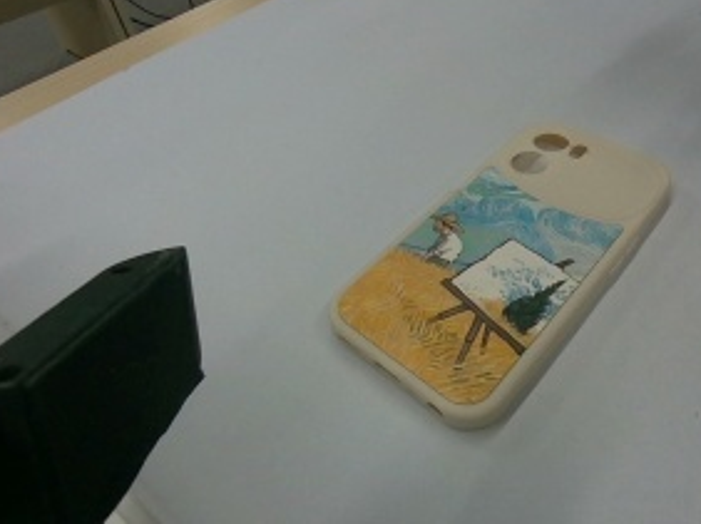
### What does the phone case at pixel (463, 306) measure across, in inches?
3.2 inches wide.

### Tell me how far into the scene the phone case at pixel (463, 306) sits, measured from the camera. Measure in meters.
About 0.213 meters.

